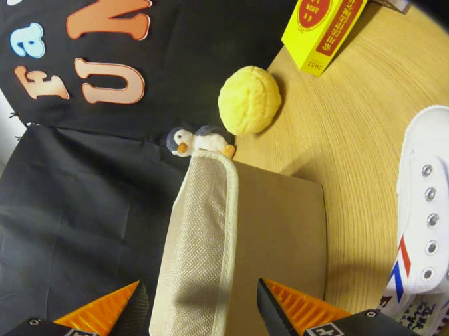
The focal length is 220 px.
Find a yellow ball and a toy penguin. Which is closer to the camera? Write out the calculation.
Yellow ball: pixel (249, 95), depth ~ 37.2 cm
Toy penguin: pixel (208, 140), depth ~ 63.7 cm
Comparison: 37.2 < 63.7
Closer: yellow ball
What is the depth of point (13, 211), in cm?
91.6
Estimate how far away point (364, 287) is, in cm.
14.0
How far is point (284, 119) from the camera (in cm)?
39.4
